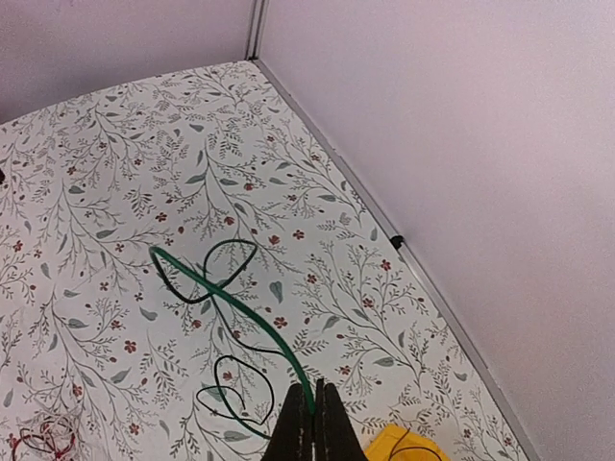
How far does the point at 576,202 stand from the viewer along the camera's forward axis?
0.283 metres

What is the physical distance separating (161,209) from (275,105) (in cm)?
34.1

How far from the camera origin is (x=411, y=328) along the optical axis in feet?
1.503

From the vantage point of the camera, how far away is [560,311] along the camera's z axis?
1.077 feet

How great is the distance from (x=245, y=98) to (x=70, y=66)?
42.6 centimetres

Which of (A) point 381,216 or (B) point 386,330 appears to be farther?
(A) point 381,216

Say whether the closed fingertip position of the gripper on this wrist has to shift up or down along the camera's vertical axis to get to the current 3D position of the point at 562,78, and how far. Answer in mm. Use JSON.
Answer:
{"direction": "up", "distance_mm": 212}

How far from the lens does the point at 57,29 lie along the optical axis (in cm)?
45.4

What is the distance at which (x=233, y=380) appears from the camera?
0.365m

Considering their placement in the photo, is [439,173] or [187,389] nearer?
[187,389]

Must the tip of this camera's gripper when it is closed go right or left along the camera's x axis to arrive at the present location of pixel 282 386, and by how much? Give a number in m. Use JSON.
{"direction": "left", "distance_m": 0.035}

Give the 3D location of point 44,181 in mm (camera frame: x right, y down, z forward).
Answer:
(-457, -80, 436)

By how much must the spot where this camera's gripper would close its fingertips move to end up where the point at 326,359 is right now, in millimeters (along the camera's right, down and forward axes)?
(21, 120, 314)

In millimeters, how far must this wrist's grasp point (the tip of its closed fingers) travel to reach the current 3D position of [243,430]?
316

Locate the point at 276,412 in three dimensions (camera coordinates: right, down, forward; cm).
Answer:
(-4.0, 22.5, 35.5)

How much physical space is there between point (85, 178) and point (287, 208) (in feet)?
1.162

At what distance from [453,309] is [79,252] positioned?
592 millimetres

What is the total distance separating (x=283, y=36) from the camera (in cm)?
66.0

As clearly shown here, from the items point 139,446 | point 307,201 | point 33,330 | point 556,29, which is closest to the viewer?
point 556,29

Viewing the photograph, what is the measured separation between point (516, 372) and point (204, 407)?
0.456 m

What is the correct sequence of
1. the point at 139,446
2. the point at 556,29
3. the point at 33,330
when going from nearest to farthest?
the point at 556,29, the point at 139,446, the point at 33,330

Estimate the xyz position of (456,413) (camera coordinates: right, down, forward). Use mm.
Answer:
(219, 274, 397)

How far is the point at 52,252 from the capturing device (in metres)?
0.382

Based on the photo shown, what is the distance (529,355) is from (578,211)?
23.0 centimetres

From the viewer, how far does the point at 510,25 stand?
276 mm

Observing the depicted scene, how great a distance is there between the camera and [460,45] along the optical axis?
0.343m
